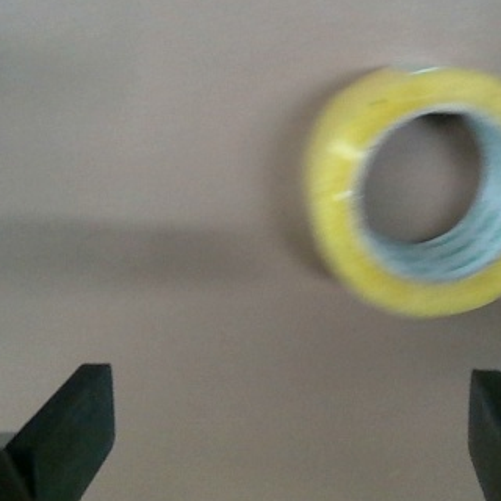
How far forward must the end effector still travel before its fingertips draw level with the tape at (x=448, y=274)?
4.4 inches.
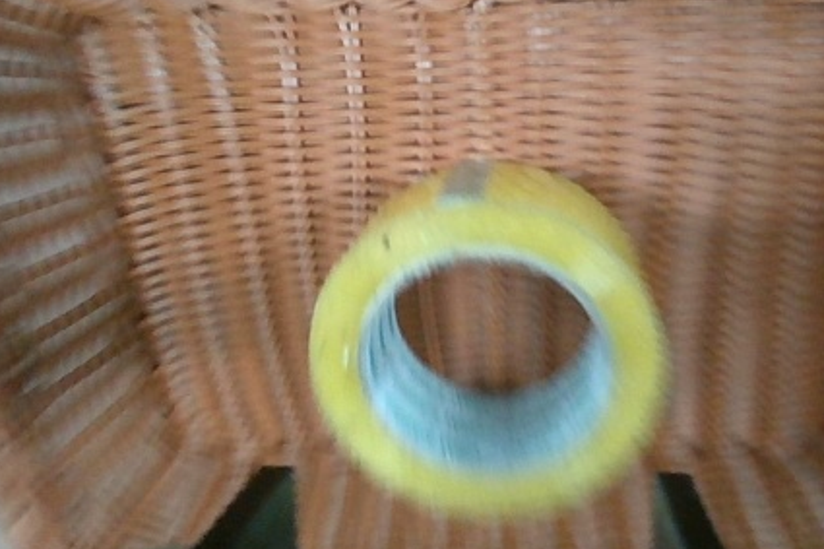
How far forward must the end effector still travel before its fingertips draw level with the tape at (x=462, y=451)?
3.8 inches.
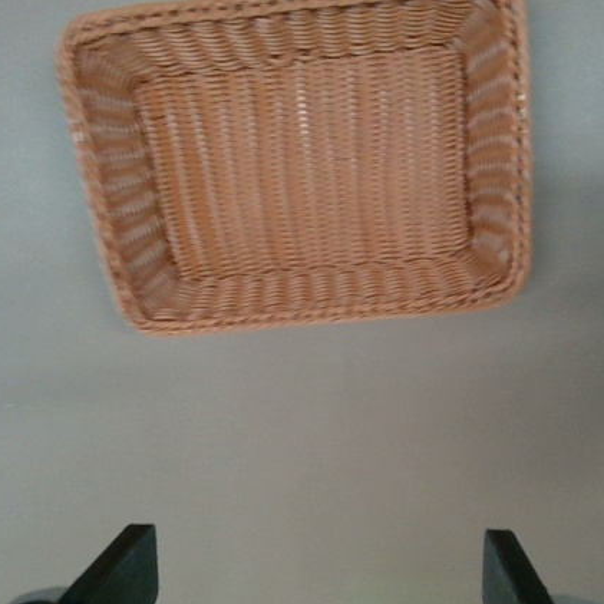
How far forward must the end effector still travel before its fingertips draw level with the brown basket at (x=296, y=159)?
13.1 inches.
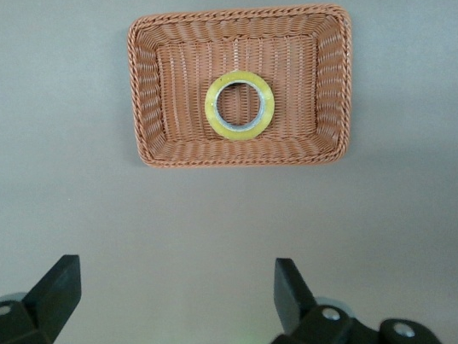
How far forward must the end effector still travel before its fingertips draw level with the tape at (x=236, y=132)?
15.3 inches.
